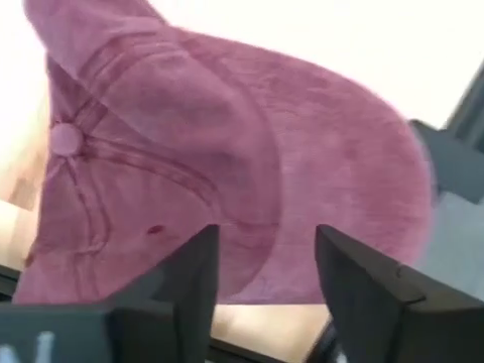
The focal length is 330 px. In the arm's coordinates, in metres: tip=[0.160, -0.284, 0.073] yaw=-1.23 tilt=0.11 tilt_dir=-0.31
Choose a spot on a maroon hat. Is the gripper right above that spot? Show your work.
Maroon hat: at (216, 172)
Where the gripper would land: (253, 196)
Offset right in the image ≈ -0.017 m
Offset up in the image ≈ 0.011 m
Image right, in the arm's axes = (cos(yaw), sin(yaw)) = (cos(-1.23), sin(-1.23)) = (0.334, -0.942)
Image up, in the arm's axes = (-sin(yaw), cos(yaw)) = (0.942, 0.334)
Move = offset right × image right + offset up × image up = -0.017 × (0.334, -0.942) + 0.011 × (0.942, 0.334) = (0.005, 0.020) m
Target = tip + move = (0.160, -0.284) + (0.005, 0.020) = (0.165, -0.264) m
Distance to move = √(0.005² + 0.020²) = 0.021 m
Lined up (within 0.02 m)? 0.021 ≥ 0.02, so no
